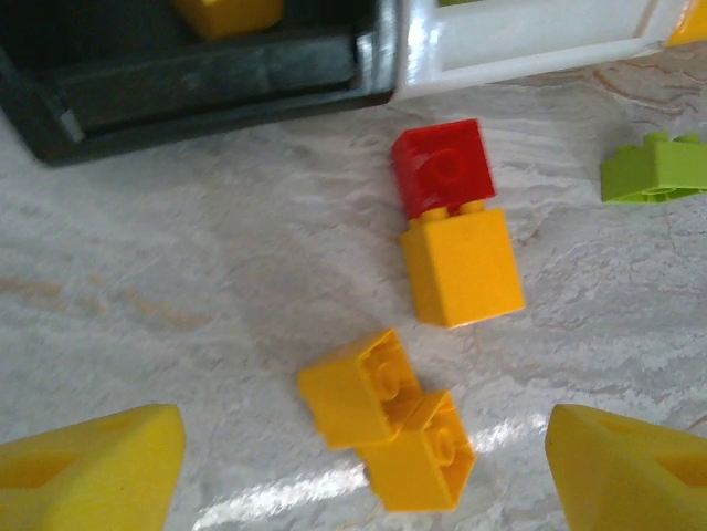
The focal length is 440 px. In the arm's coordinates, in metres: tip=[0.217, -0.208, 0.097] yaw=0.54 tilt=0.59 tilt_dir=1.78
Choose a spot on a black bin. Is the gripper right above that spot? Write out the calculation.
Black bin: at (199, 77)
Going straight down, the gripper lands at: (328, 384)
Gap right in the image ≈ -0.043 m
Gap up in the image ≈ 0.099 m
Image right, in the arm's axes = (cos(yaw), sin(yaw)) = (cos(0.54), sin(0.54)) = (0.858, 0.514)
Image up, in the arm's axes = (-sin(yaw), cos(yaw)) = (-0.514, 0.858)
Move = gap right × image right + gap up × image up = -0.043 × (0.858, 0.514) + 0.099 × (-0.514, 0.858) = (-0.088, 0.063) m
Goal = tip + move = (0.217, -0.208) + (-0.088, 0.063) = (0.129, -0.145) m
Length of the move = √((-0.088)² + 0.063²) = 0.108 m
Lined up (within 0.02 m)? 0.108 ≥ 0.02, so no
